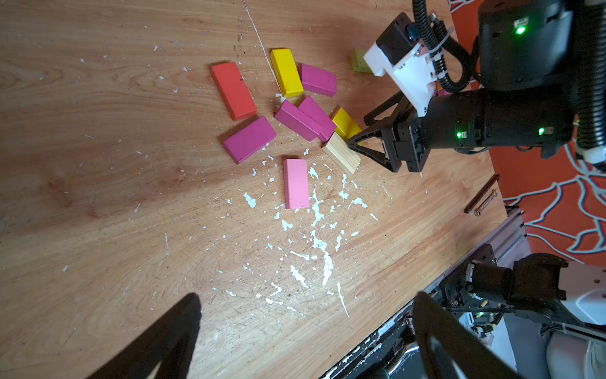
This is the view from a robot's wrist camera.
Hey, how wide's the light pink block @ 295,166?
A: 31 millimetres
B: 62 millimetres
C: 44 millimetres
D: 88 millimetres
A: 31 millimetres
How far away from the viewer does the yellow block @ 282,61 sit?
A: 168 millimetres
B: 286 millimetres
B: 286 millimetres
